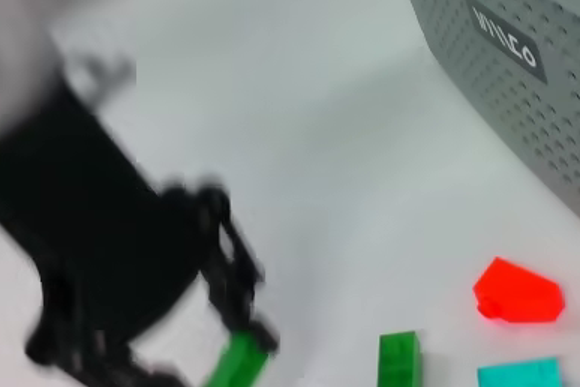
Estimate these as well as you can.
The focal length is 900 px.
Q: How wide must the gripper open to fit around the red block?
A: 0.022 metres
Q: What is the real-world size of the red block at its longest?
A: 0.035 metres
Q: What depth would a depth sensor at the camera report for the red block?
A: 0.378 metres
